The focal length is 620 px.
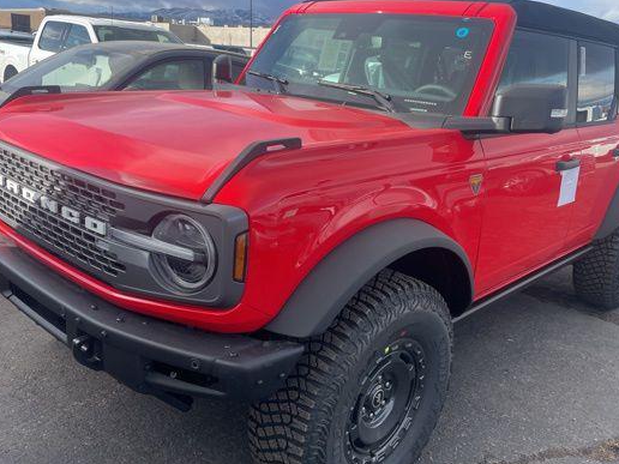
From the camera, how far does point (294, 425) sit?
2040 millimetres

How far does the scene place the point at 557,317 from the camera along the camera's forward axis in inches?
175

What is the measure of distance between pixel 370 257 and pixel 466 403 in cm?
151

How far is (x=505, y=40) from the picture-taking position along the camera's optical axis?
2.87 metres

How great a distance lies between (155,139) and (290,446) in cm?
111

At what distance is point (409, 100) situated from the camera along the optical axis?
2.88m

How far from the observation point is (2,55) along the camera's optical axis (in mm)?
10672

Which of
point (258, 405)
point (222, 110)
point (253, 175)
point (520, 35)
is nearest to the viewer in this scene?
point (253, 175)

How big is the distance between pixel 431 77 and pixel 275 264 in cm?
151

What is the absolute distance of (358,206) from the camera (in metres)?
2.08

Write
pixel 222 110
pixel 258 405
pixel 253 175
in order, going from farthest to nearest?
pixel 222 110 → pixel 258 405 → pixel 253 175

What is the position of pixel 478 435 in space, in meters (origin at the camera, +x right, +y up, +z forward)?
(0.79, -0.96, 2.91)

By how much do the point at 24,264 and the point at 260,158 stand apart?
1138mm

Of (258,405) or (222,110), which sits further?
(222,110)

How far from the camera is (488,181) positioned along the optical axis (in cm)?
271

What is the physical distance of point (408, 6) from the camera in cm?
317

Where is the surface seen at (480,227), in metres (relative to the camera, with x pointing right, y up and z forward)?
(0.76, 0.02, 2.73)

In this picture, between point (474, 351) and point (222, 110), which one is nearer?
point (222, 110)

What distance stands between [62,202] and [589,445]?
256 cm

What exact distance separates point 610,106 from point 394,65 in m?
1.79

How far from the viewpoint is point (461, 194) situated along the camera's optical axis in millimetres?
2555

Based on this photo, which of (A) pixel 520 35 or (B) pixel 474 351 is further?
(B) pixel 474 351

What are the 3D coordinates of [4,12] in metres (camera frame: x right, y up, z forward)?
(-21.52, 15.48, 43.76)
